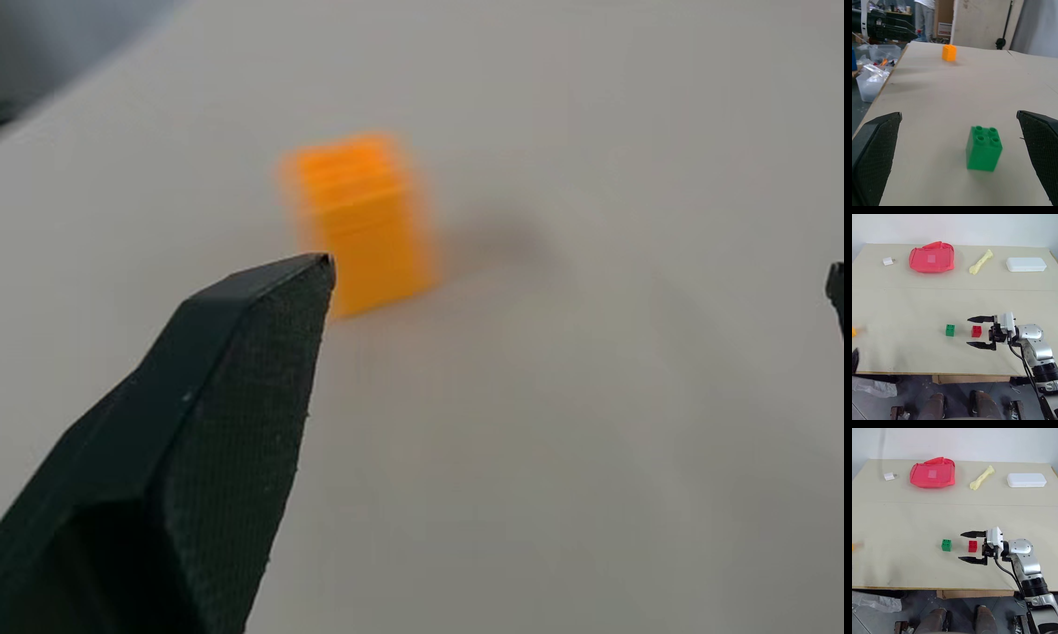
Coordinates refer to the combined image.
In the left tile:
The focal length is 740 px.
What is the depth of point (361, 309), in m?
0.20
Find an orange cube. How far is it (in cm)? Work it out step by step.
Position in the image: (361, 223)
Endpoints: (338, 143), (391, 303)
Size in the image = √((391 − 338)² + (303 − 143)²) = 169 px
True size ≈ 4.6 cm
Distance = focal length × true size ÷ size in the image = 740 × 4.6 ÷ 169 = 20.1 cm
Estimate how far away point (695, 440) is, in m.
0.15
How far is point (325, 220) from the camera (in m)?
0.18
